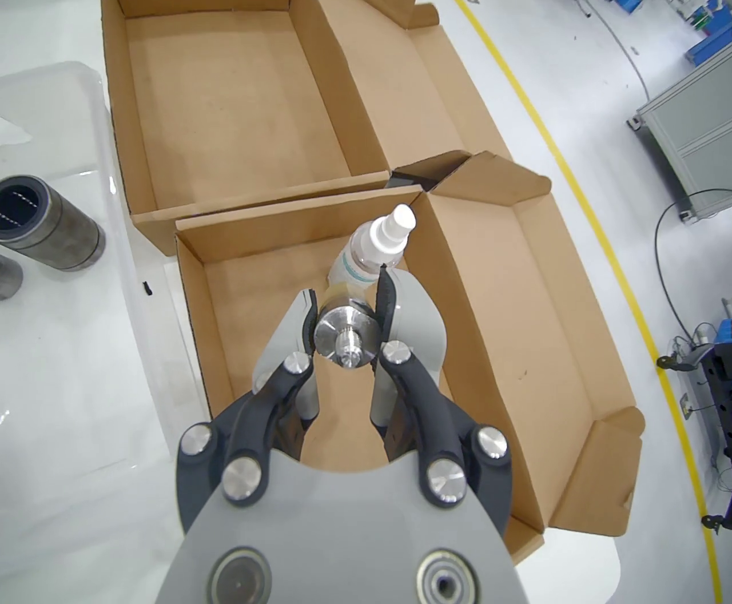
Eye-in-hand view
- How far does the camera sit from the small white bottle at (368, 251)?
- 18.2 cm
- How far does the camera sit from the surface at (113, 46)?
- 23.4 cm
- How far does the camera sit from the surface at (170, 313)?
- 23.9 cm
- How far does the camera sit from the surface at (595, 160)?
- 160.2 cm
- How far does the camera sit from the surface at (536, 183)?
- 34.3 cm
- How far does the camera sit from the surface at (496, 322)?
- 25.7 cm
